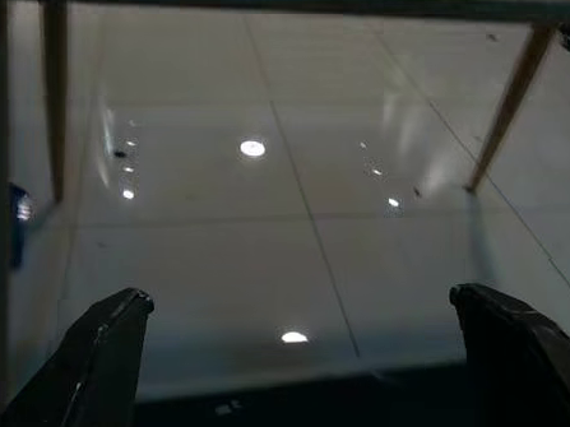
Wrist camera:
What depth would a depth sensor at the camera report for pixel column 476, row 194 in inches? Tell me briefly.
The camera is 53.6 inches from pixel column 476, row 194.

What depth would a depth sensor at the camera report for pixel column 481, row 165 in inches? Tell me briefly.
The camera is 53.2 inches from pixel column 481, row 165.

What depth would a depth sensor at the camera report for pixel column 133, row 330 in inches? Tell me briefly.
The camera is 3.8 inches from pixel column 133, row 330.

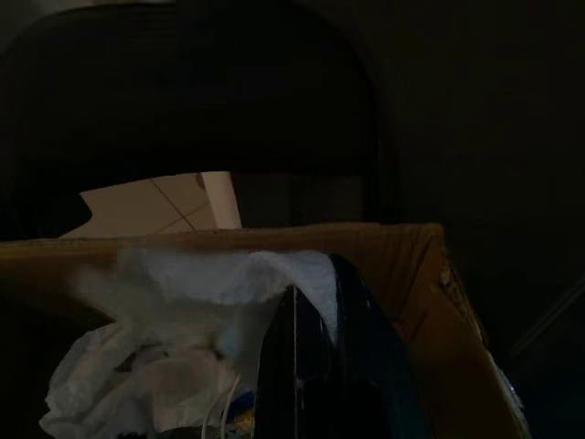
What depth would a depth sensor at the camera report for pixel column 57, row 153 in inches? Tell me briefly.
The camera is 15.7 inches from pixel column 57, row 153.

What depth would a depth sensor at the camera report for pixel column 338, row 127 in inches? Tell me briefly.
The camera is 15.9 inches from pixel column 338, row 127.

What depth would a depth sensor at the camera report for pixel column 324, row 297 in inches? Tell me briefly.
The camera is 3.2 inches from pixel column 324, row 297.

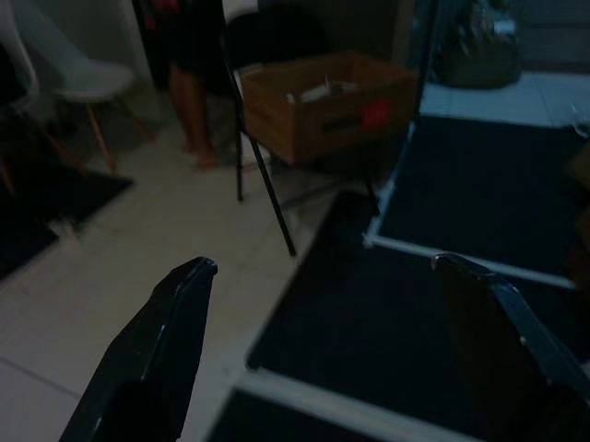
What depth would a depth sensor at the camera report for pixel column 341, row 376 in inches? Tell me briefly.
The camera is 36.9 inches from pixel column 341, row 376.

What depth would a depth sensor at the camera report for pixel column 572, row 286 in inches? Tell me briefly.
The camera is 44.6 inches from pixel column 572, row 286.

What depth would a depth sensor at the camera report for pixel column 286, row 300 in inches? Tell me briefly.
The camera is 44.9 inches from pixel column 286, row 300.

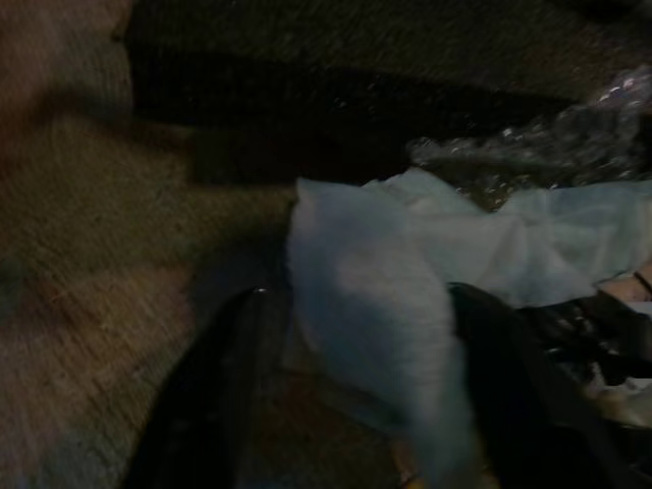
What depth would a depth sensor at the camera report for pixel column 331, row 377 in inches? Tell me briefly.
The camera is 3.8 inches from pixel column 331, row 377.

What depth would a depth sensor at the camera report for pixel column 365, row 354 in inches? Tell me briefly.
The camera is 3.5 inches from pixel column 365, row 354.

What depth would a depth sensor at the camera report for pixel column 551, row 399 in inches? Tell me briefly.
The camera is 2.8 inches from pixel column 551, row 399.

